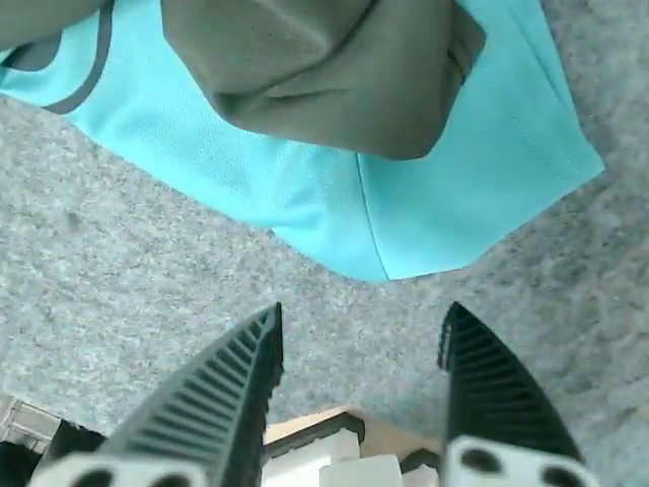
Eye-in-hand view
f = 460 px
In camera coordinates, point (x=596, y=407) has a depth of 10 inches.
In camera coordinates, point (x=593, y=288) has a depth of 9 inches.
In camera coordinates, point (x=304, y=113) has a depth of 6 inches.
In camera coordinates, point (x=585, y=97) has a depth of 7 inches.
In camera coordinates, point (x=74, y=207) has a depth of 8 inches.
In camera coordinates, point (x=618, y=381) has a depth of 10 inches.
